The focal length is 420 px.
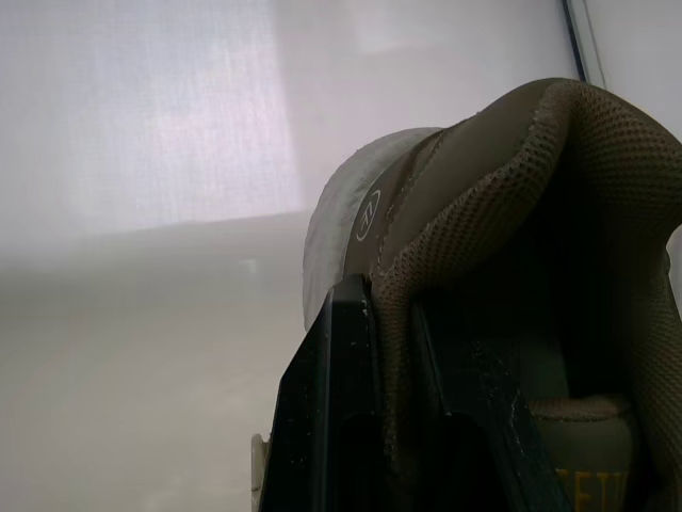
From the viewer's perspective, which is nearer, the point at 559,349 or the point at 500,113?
the point at 500,113

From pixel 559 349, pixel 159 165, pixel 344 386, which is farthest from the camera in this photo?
pixel 159 165

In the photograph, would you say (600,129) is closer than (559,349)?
Yes

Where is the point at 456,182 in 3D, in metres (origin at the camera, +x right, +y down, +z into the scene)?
(0.019, -0.012, 0.070)

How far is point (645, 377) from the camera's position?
0.09 metres

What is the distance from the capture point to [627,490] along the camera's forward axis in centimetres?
8.4

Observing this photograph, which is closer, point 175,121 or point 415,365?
point 415,365

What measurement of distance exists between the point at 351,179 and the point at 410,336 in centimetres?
7.4

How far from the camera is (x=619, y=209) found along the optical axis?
80 millimetres

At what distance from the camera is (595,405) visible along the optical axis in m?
0.09

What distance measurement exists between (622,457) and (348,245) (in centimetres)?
7.7

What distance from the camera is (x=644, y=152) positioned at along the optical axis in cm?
7.2

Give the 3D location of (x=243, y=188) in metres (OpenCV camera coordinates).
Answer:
(-0.128, -0.087, 0.536)

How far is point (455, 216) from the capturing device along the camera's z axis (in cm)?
6.8

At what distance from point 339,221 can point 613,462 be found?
90 mm

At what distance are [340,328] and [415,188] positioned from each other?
3.0 centimetres

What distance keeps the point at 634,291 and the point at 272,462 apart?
0.273ft

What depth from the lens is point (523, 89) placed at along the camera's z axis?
7.7 cm

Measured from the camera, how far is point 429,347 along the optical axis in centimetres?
6.8

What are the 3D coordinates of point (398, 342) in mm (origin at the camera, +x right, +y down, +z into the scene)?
(10, 15, 74)

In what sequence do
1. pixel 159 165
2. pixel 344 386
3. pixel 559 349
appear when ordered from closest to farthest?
pixel 344 386
pixel 559 349
pixel 159 165

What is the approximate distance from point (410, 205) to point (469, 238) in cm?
1.4

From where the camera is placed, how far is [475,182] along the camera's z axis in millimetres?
67
